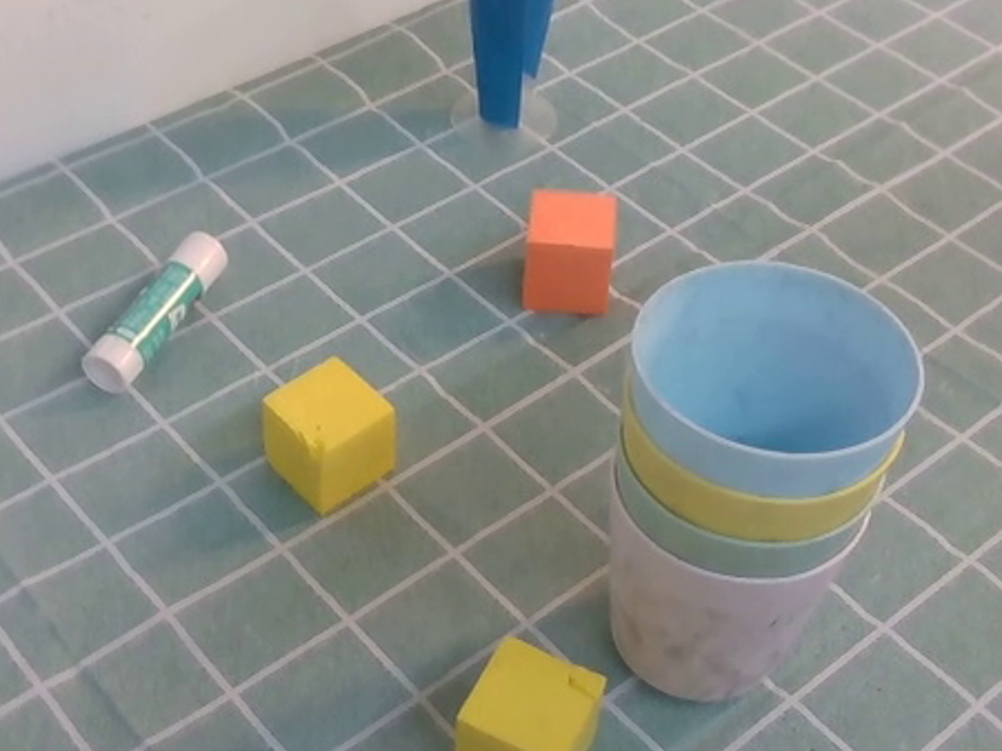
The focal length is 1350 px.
[INFO] the light blue cup @ (x=780, y=383) width (real): 0.074 m.
[INFO] distance from camera to the light blue cup @ (x=780, y=383): 0.392 m.
[INFO] the yellow cup @ (x=745, y=516) distance to camera: 0.355 m.
